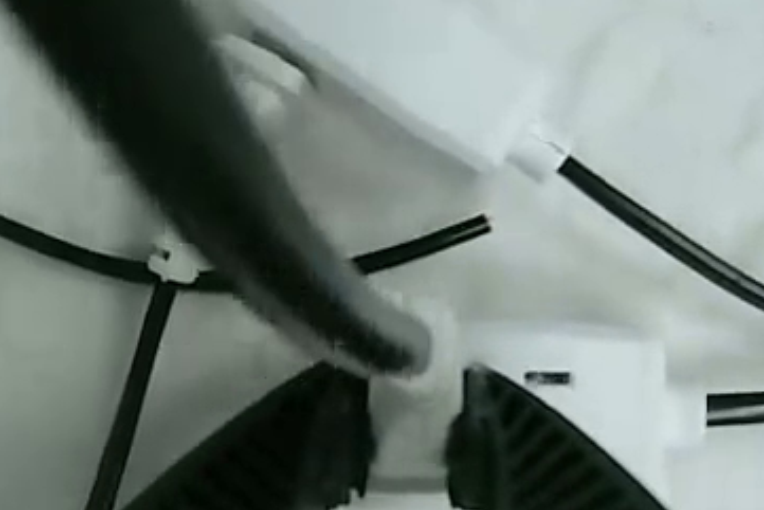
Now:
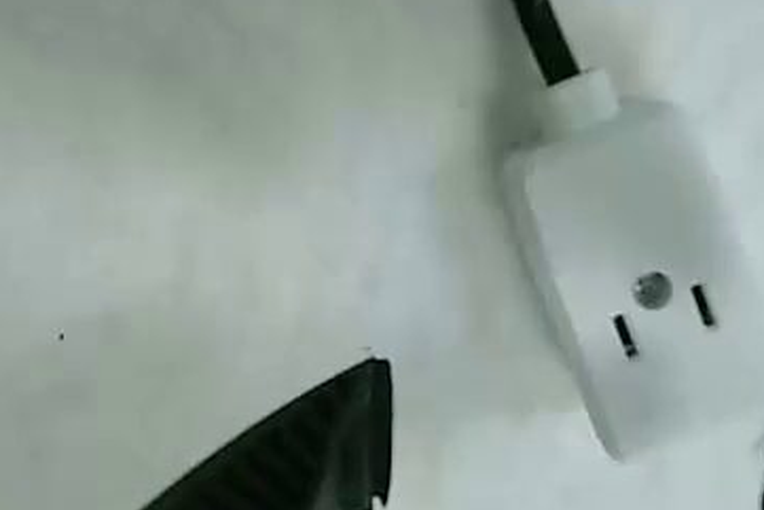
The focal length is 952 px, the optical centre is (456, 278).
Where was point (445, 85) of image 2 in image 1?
out of view
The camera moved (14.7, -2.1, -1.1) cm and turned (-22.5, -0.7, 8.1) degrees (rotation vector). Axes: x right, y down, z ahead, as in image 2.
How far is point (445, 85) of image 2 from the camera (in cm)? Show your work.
Same point in image 1: out of view, so can't triangulate
Depth ≈ 14.9 cm
